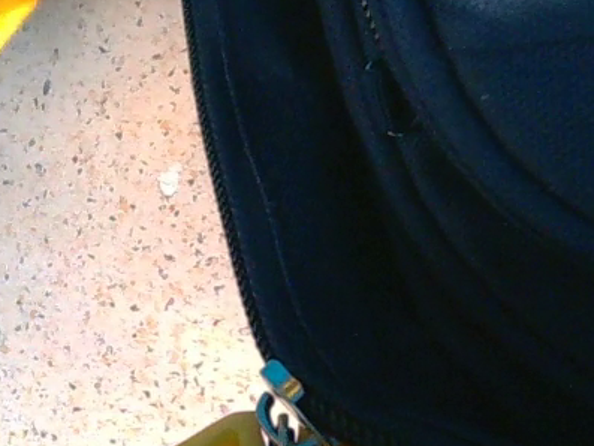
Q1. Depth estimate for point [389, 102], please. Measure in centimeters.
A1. I'd estimate 13.2 cm.

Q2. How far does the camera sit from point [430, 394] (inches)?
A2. Looks like 5.1 in.

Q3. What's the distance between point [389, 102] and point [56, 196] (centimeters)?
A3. Best guess: 12.4 cm.

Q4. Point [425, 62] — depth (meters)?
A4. 0.129 m or so.

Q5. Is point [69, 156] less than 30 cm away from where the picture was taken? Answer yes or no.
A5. yes

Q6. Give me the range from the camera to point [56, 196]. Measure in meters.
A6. Point [56, 196] sits about 0.197 m away.

